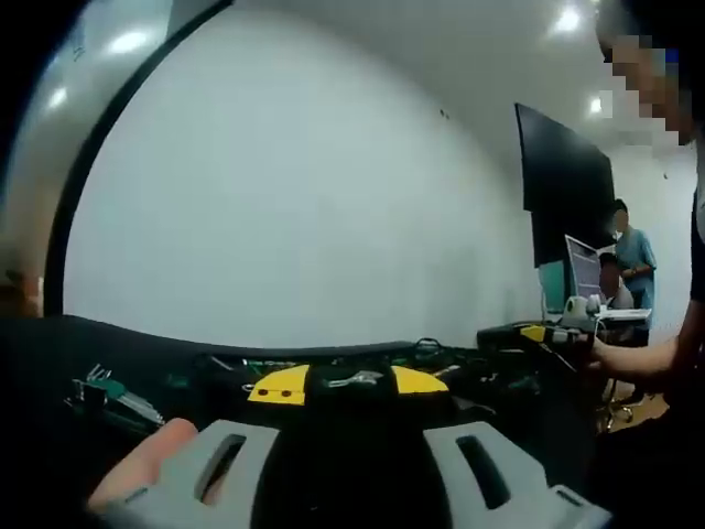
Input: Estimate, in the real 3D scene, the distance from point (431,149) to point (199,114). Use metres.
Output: 1.171 m.
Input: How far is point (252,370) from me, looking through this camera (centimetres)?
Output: 27.3 cm.
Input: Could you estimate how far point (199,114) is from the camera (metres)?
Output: 0.496 m.
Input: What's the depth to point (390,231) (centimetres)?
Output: 91.5 cm.
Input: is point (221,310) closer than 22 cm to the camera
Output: Nope.
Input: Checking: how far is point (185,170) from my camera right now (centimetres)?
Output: 48.3 cm.
